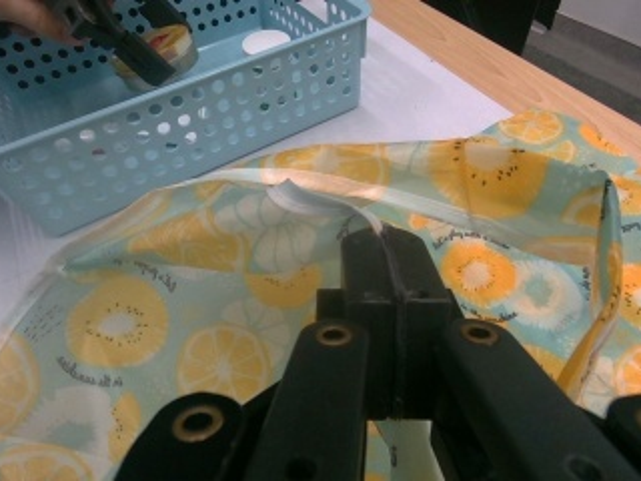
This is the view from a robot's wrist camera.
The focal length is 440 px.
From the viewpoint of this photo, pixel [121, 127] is 283 mm away.
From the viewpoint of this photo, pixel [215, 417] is 59 mm away.
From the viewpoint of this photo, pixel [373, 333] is 79 mm away.
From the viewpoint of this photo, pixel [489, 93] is 407 mm away.
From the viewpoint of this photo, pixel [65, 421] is 214 mm away.
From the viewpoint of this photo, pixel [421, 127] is 361 mm away.
